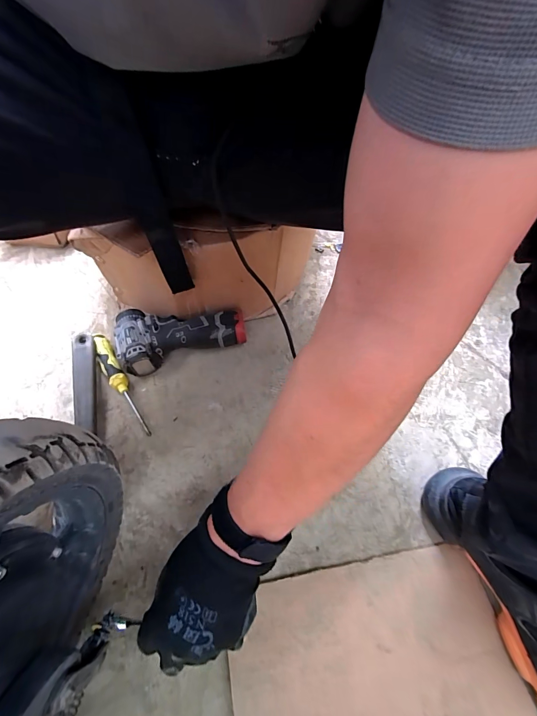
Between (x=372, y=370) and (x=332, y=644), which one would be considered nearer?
(x=372, y=370)

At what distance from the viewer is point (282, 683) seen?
1.112 ft

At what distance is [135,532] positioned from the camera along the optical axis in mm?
421

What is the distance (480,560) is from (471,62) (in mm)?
417

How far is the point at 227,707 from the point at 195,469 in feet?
0.802

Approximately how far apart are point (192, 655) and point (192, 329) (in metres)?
0.381

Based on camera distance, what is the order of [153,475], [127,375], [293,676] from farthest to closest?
[127,375] → [153,475] → [293,676]

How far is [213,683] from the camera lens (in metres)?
0.350

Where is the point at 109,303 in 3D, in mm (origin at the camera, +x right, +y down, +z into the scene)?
(-291, -99, 606)

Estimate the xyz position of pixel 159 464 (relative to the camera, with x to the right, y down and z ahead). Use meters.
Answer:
(-0.152, 0.149, 0.461)

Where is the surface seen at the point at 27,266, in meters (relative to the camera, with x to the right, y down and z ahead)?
(-0.485, -0.184, 0.668)

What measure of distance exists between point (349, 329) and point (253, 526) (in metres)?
0.159

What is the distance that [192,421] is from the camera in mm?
489

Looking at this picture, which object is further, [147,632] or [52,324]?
[52,324]

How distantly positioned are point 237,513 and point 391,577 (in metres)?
0.260

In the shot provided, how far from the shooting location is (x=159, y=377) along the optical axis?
0.528 metres

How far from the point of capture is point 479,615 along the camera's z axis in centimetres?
36.5

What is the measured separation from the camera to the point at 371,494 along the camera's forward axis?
43.4 centimetres

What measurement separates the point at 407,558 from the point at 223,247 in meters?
0.444

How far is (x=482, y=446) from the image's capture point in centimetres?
45.6

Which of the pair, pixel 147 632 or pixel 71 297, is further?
pixel 71 297

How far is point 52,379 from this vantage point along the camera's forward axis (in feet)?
1.750

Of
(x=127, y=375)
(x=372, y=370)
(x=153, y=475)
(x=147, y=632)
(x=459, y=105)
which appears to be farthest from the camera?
(x=127, y=375)
